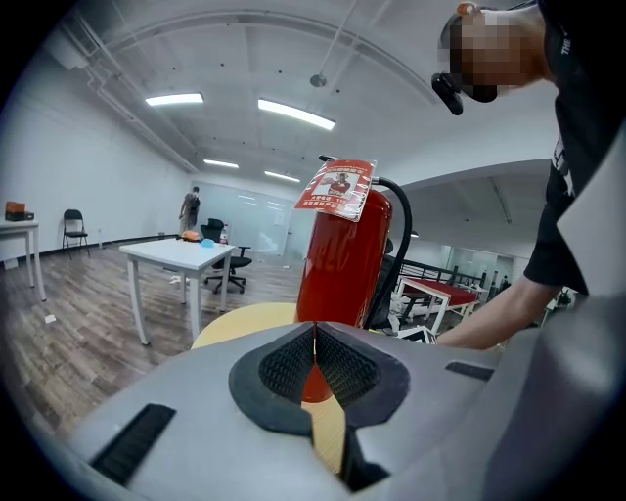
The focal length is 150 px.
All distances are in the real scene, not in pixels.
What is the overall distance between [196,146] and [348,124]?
5.509 m

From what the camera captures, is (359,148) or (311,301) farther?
(359,148)

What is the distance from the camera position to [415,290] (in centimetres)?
194.2

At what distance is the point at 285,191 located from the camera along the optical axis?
5.749 m

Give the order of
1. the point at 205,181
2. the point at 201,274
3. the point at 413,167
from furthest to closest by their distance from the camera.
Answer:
the point at 205,181, the point at 413,167, the point at 201,274

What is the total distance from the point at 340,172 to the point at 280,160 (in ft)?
19.367

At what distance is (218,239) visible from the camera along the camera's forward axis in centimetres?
222.6

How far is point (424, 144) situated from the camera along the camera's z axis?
1.637 metres

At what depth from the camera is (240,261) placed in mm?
2143

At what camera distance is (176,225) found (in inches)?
153.30

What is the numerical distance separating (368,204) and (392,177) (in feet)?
8.966

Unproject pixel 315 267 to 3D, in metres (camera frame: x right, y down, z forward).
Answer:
(0.003, 0.028, 0.241)

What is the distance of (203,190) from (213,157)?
1386 millimetres

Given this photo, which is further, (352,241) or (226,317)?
(226,317)

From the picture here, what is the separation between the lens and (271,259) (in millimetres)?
4859

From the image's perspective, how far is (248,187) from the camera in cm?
536.1

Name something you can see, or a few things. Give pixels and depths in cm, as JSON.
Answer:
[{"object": "red tag", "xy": [336, 191], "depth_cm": 20.9}]

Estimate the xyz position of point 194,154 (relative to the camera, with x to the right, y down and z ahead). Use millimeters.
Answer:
(-4158, -3353, 3754)
